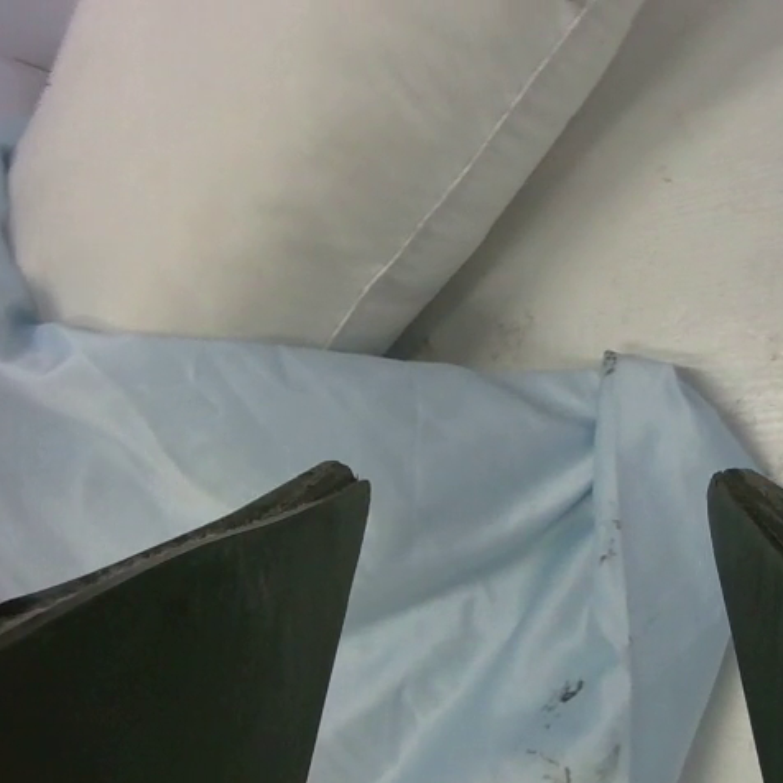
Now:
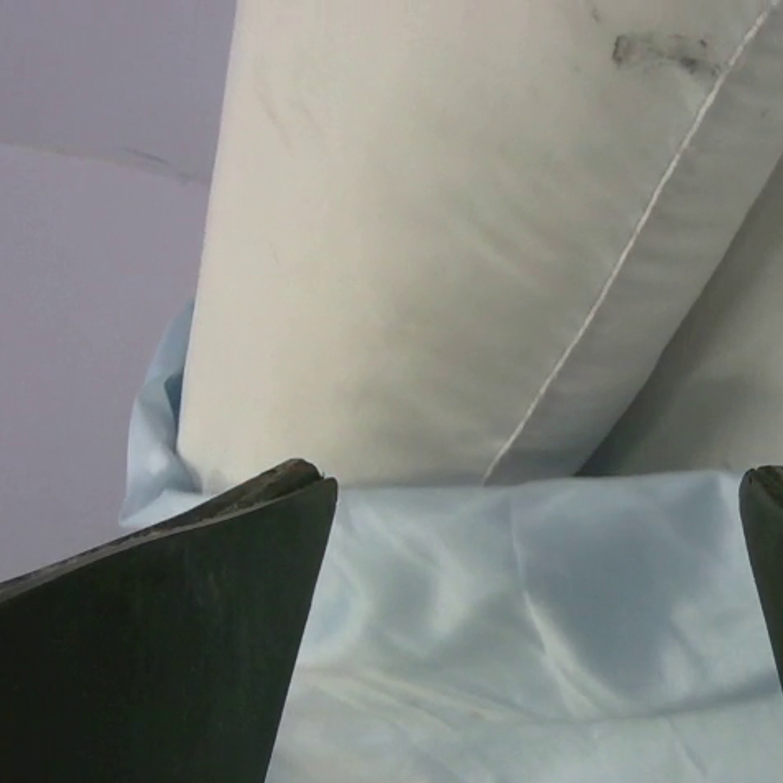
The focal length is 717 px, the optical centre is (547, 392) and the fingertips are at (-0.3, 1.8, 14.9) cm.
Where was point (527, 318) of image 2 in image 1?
[422, 164]
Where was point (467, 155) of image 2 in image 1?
[403, 24]
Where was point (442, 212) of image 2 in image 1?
[374, 65]
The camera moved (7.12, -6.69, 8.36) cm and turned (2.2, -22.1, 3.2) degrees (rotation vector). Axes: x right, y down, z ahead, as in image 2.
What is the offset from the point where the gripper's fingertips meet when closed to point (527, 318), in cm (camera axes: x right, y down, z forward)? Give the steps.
Same point in image 1: (422, 164)
Lens distortion: small
With the camera's turn undone = (422, 164) rotated by (-2.2, 22.1, -3.2) degrees = (690, 193)
Parallax in x = 690 - 527 = 163 px
Pixels from centre = 690 - 547 = 143 px
Depth = (focal length · move right - pixels from centre · move ahead) / parallax = (717 · 7.12 - 143 · 8.36) / 163 = (5105.04 - 1195.48) / 163 = 3909.56 / 163 = 24.0 cm
Right of the camera = (x - centre x) · depth / focal length = (527 - 547) · 24.0 / 717 = -0.7 cm
Down from the camera = (y - centre y) · depth / focal length = (318 - 392) · 24.0 / 717 = -2.5 cm
Offset = (right, down, depth) - fingertips = (-0.7, -2.5, 24.0) - (-0.3, 1.8, 14.9) = (-0.4, -4.3, 9.1) cm
Between the fingers? no
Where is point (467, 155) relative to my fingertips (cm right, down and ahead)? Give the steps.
Same point in image 1: (403, 24)
Lens distortion: small
With the camera's turn undone = (403, 24) rotated by (-2.2, 22.1, -3.2) degrees = (664, 61)
Parallax in x = 664 - 467 = 197 px
Pixels from centre = 664 - 547 = 117 px
Depth = (focal length · move right - pixels from centre · move ahead) / parallax = (717 · 7.12 - 117 · 8.36) / 197 = (5105.04 - 978.12) / 197 = 4126.92 / 197 = 20.9 cm
Right of the camera = (x - centre x) · depth / focal length = (467 - 547) · 20.9 / 717 = -2.3 cm
Down from the camera = (y - centre y) · depth / focal length = (155 - 392) · 20.9 / 717 = -6.9 cm
Offset = (right, down, depth) - fingertips = (-2.3, -6.9, 20.9) - (-0.3, 1.8, 14.9) = (-2.0, -8.7, 6.0) cm
Between the fingers? no
